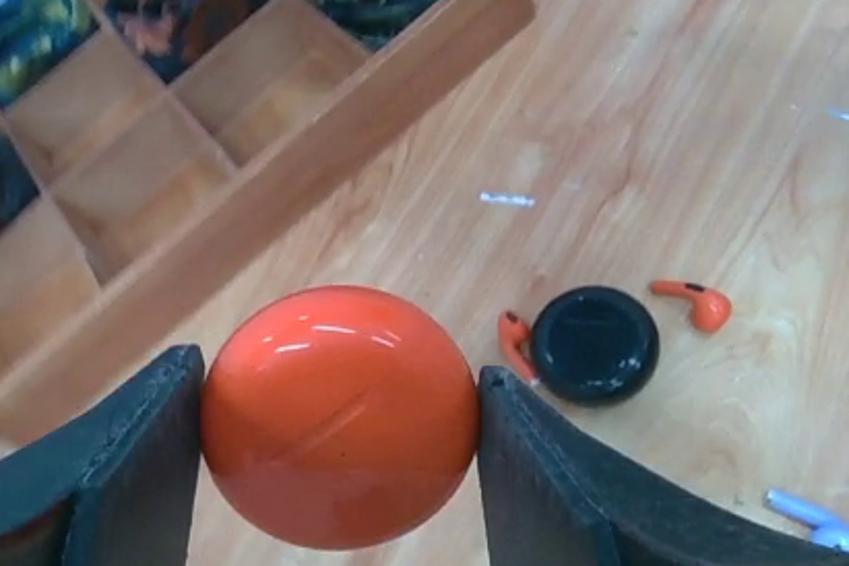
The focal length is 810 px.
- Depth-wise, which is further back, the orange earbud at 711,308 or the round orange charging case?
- the orange earbud
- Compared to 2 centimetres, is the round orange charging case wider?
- yes
